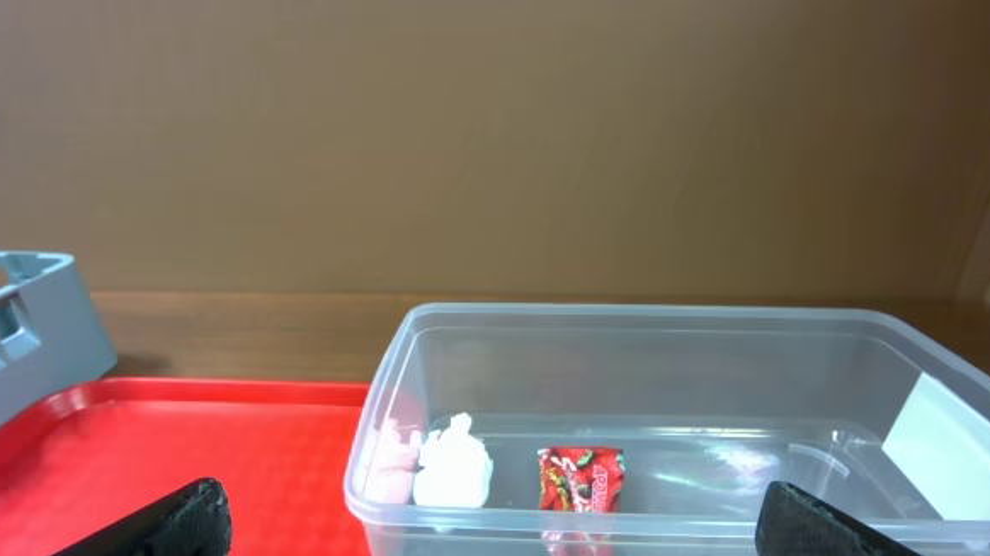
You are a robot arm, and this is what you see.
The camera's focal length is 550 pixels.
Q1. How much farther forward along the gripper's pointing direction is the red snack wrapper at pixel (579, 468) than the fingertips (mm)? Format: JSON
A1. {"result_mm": 207}

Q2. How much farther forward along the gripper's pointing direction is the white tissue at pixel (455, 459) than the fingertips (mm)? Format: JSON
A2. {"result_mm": 190}

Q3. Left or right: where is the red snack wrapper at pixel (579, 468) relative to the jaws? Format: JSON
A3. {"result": "right"}

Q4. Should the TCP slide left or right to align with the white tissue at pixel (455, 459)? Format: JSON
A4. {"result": "left"}

